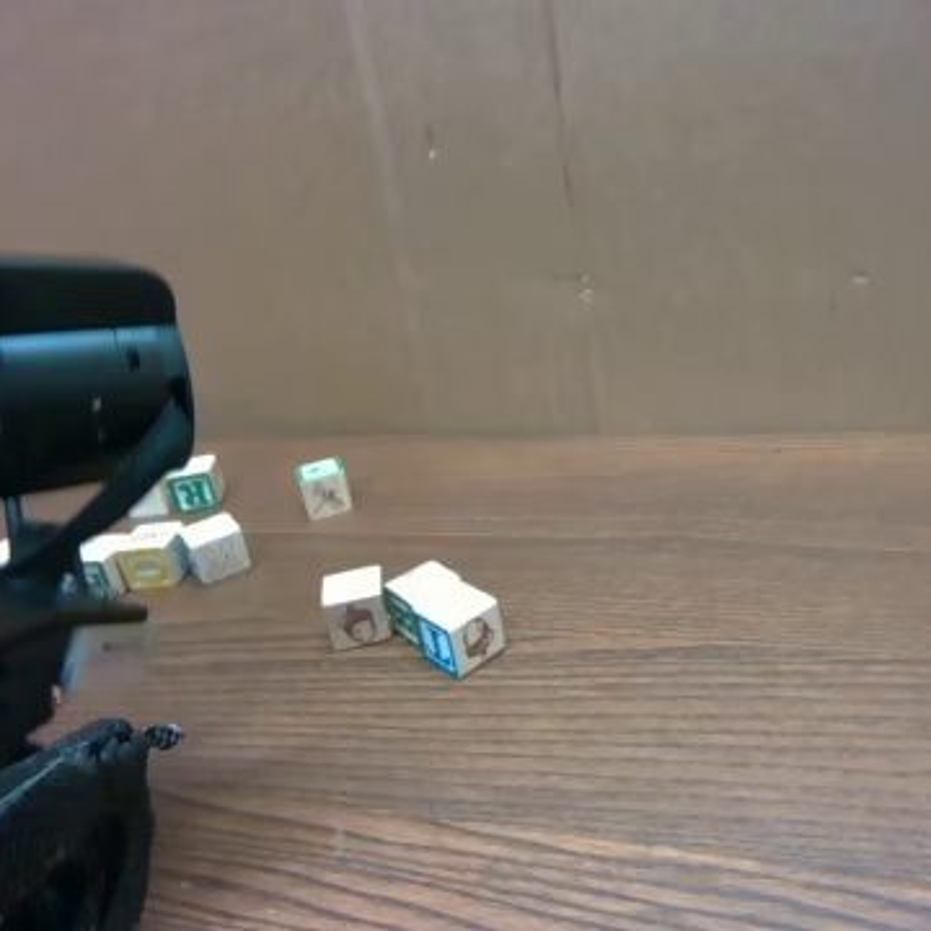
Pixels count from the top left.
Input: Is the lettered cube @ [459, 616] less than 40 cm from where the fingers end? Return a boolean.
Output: True
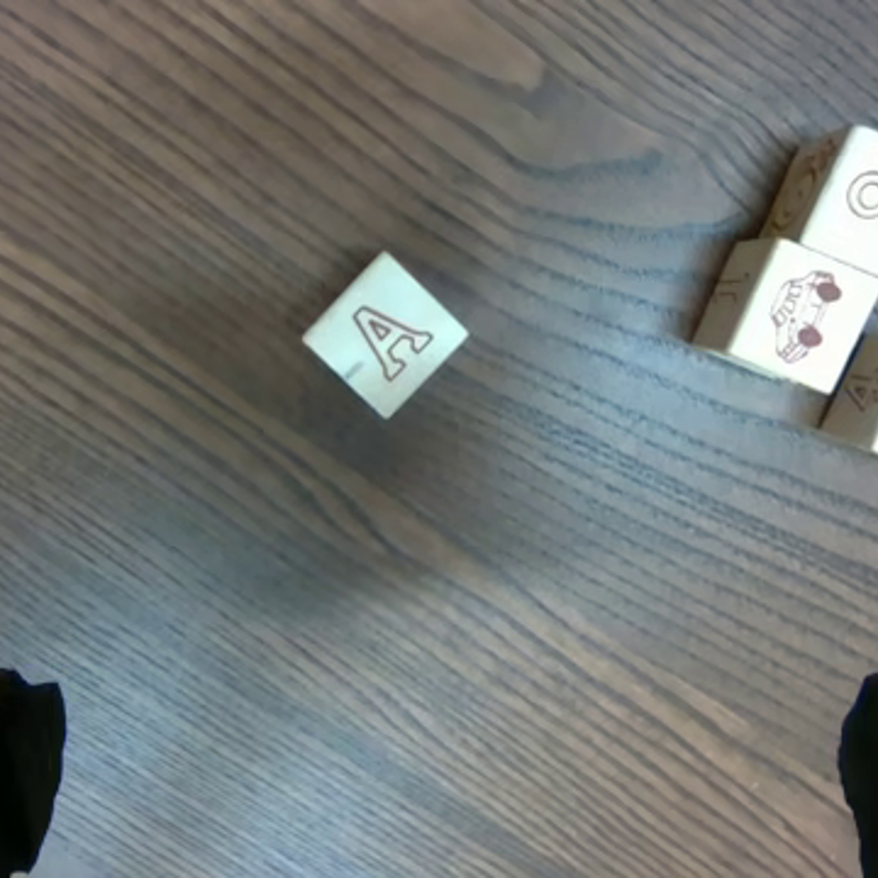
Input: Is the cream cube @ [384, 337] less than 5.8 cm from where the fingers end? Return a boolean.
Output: False
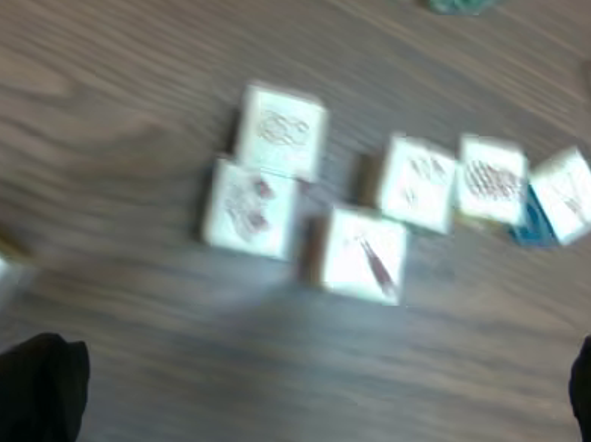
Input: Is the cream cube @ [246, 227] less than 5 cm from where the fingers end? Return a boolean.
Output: False
